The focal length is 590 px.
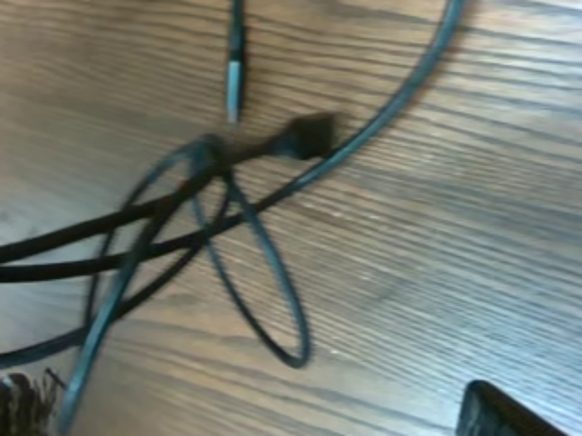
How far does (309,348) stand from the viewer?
0.28 meters

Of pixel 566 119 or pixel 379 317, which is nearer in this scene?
pixel 566 119

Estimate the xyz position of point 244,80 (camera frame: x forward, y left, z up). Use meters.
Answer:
(0.264, 0.022, 0.063)

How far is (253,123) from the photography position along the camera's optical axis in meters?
0.27

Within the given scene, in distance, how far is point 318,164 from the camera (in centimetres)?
25.3

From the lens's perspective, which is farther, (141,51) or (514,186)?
(141,51)

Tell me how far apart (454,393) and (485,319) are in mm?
36

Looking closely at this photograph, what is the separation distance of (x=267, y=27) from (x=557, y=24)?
0.12 meters

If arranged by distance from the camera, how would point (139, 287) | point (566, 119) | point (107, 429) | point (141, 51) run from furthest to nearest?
point (107, 429) > point (139, 287) > point (141, 51) > point (566, 119)

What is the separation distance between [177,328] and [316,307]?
9.5 centimetres

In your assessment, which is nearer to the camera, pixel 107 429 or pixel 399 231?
pixel 399 231

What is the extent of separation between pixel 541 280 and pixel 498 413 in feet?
0.48

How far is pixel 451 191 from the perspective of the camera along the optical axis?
225 millimetres

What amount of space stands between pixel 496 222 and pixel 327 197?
7.1 centimetres

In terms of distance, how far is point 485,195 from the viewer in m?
0.22

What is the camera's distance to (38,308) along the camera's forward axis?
1.322 feet

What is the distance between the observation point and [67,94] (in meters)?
0.33

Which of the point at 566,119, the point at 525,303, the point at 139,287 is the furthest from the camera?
the point at 139,287

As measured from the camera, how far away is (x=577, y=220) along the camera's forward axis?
0.20m

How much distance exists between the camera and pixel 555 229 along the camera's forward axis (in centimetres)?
20.9

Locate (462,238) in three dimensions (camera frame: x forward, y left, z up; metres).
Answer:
(0.227, -0.065, -0.008)

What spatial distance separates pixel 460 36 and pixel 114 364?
28.2 cm

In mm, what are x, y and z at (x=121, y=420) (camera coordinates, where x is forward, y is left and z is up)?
(378, 110, -131)
